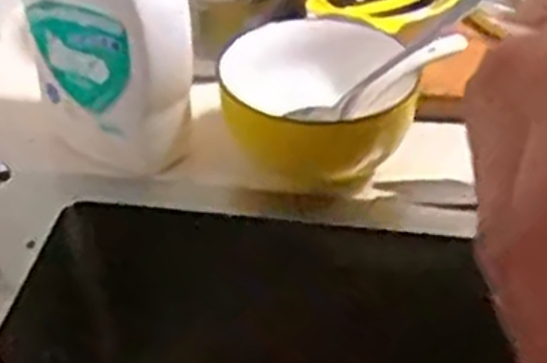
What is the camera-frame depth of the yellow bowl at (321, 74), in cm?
59.6
